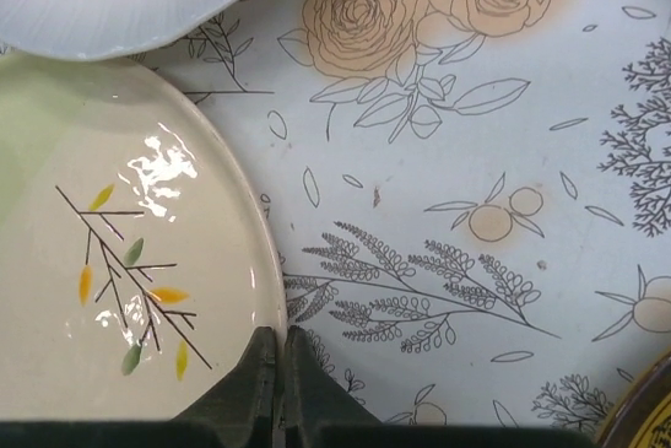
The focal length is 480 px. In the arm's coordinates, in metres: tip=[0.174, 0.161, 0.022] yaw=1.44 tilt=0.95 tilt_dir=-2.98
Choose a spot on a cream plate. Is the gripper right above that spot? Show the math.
Cream plate: at (86, 263)
Where the gripper would land: (290, 337)
Gap right in the picture ≈ -0.080 m
Gap up in the picture ≈ 0.026 m
Picture right, in the arm's axes = (cos(yaw), sin(yaw)) = (cos(1.44), sin(1.44)) = (0.130, 0.991)
Picture up, in the arm's axes = (-sin(yaw), cos(yaw)) = (-0.991, 0.130)
Move = gap right × picture right + gap up × picture up = -0.080 × (0.130, 0.991) + 0.026 × (-0.991, 0.130) = (-0.036, -0.076) m
New position = tip + move = (0.174, 0.161) + (-0.036, -0.076) = (0.138, 0.085) m
Length of the move = √((-0.036)² + (-0.076)²) = 0.084 m
Lined up (within 0.02 m)? 0.084 ≥ 0.02, so no
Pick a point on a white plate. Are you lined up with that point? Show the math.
White plate: at (52, 17)
Where the gripper would land: (290, 337)
Gap right in the picture ≈ -0.065 m
Gap up in the picture ≈ 0.101 m
Picture right, in the arm's axes = (cos(yaw), sin(yaw)) = (cos(1.44), sin(1.44)) = (0.130, 0.991)
Picture up, in the arm's axes = (-sin(yaw), cos(yaw)) = (-0.991, 0.130)
Move = gap right × picture right + gap up × picture up = -0.065 × (0.130, 0.991) + 0.101 × (-0.991, 0.130) = (-0.109, -0.051) m
New position = tip + move = (0.174, 0.161) + (-0.109, -0.051) = (0.065, 0.110) m
Length of the move = √((-0.109)² + (-0.051)²) = 0.120 m
Lined up (within 0.02 m)? 0.120 ≥ 0.02, so no
